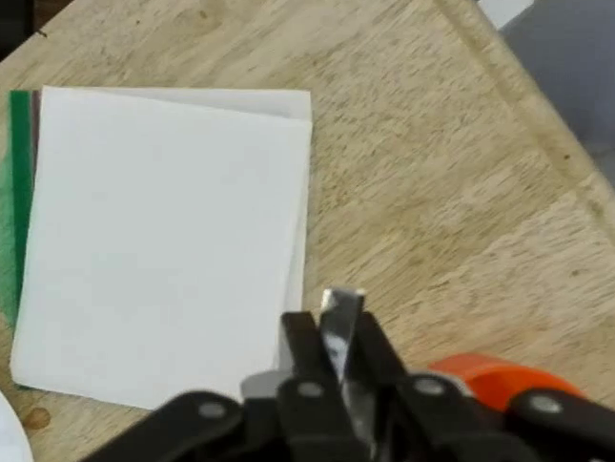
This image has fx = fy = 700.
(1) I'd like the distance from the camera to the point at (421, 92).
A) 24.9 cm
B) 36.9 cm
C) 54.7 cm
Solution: B) 36.9 cm
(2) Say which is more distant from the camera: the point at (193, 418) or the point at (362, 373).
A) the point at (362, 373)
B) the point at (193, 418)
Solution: A) the point at (362, 373)
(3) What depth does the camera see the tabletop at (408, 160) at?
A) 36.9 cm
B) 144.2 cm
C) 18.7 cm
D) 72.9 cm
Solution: A) 36.9 cm
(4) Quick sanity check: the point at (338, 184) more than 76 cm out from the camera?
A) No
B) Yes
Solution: A) No
